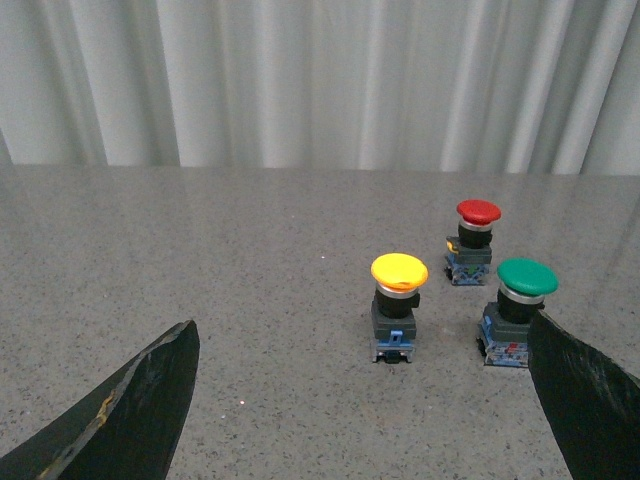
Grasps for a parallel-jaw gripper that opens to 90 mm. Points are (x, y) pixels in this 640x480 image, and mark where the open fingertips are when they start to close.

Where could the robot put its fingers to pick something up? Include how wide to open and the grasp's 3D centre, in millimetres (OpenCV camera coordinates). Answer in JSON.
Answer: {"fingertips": [[473, 293], [564, 322]], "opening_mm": 60, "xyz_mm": [139, 43, 280]}

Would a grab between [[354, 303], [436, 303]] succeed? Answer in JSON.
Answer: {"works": true}

